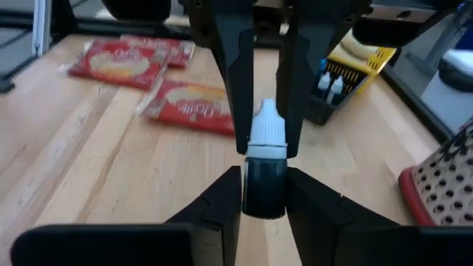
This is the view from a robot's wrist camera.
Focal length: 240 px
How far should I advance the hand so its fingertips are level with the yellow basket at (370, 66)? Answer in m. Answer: 0.375 m
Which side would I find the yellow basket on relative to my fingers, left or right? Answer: right
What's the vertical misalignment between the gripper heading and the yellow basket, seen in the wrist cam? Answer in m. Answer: 0.018 m up
